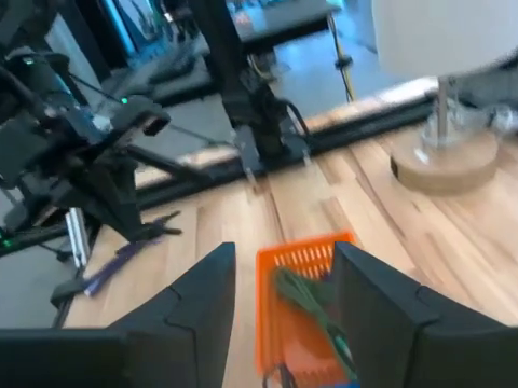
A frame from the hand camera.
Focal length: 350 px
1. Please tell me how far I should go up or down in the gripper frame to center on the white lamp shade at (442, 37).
Move 8.4 cm up.
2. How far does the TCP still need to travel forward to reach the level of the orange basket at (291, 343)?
19.2 cm forward.
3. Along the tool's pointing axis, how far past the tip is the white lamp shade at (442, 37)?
That'd be 30.7 cm.
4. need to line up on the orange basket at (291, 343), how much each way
2.8 cm right and 21.7 cm down, roughly.
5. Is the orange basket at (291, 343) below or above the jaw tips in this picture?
The orange basket at (291, 343) appears below the jaw tips in the picture.
